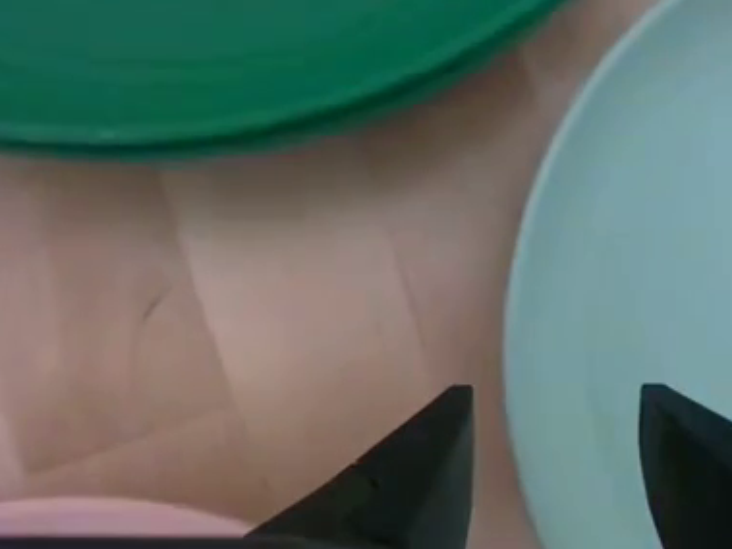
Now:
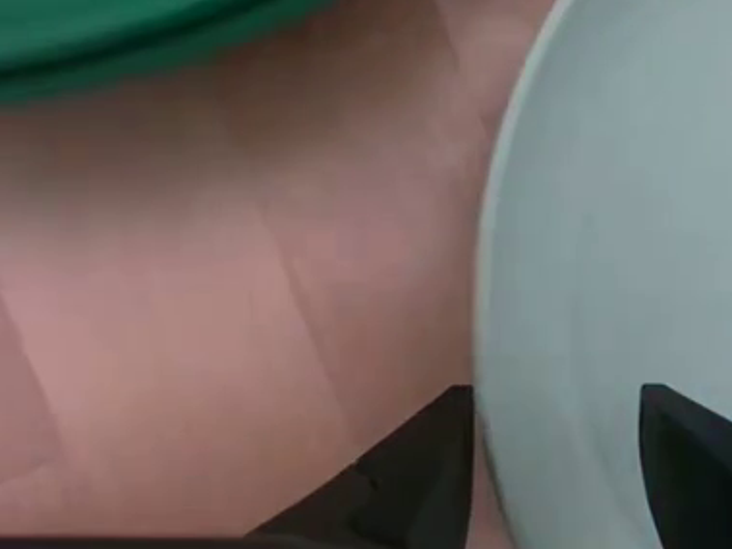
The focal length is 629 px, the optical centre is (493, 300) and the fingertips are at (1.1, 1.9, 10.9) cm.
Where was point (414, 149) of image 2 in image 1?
[502, 183]
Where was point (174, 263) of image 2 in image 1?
[319, 266]
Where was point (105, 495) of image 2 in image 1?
[257, 435]
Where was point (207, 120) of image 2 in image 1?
[350, 160]
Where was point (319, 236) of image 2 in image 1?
[427, 248]
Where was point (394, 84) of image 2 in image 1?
[490, 133]
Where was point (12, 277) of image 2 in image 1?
[204, 273]
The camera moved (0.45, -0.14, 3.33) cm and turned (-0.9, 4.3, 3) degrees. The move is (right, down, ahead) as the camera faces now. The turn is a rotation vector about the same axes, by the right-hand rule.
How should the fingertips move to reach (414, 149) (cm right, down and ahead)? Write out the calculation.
Match in image 1: (502, 183)
Lens distortion: small
Corrected for the turn = (502, 183) rotated by (0.9, -4.3, -3) degrees = (448, 173)
Parallax in x = 448 - 414 = 34 px
Pixels from centre = 448 - 493 = -45 px
Depth = (focal length * move right - pixels from centre * move ahead) / parallax = (629 * 0.45 - (-45) * 3.33) / 34 = (283.05 - (-149.85)) / 34 = 432.9 / 34 = 12.7 cm
Right of the camera = (x - centre x) * depth / focal length = (414 - 493) * 12.7 / 629 = -1.6 cm
Down from the camera = (y - centre y) * depth / focal length = (149 - 300) * 12.7 / 629 = -3.0 cm
From the fingertips = (right, down, depth) - fingertips = (-1.6, -3.0, 12.7) - (1.1, 1.9, 10.9) = (-2.7, -4.9, 1.8) cm
Would the fingertips close on that exact spot? no
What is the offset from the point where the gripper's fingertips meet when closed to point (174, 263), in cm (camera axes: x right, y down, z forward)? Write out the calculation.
Match in image 1: (319, 266)
Lens distortion: small
Corrected for the turn = (319, 266) rotated by (0.9, -4.3, -3) degrees = (265, 266)
Parallax in x = 265 - 174 = 91 px
Pixels from centre = 265 - 493 = -228 px
Depth = (focal length * move right - pixels from centre * move ahead) / parallax = (629 * 0.45 - (-228) * 3.33) / 91 = (283.05 - (-759.24)) / 91 = 1042.29 / 91 = 11.5 cm
Right of the camera = (x - centre x) * depth / focal length = (174 - 493) * 11.5 / 629 = -5.8 cm
Down from the camera = (y - centre y) * depth / focal length = (263 - 300) * 11.5 / 629 = -0.7 cm
From the fingertips = (right, down, depth) - fingertips = (-5.8, -0.7, 11.5) - (1.1, 1.9, 10.9) = (-6.9, -2.6, 0.6) cm
Would the fingertips close on that exact spot? no
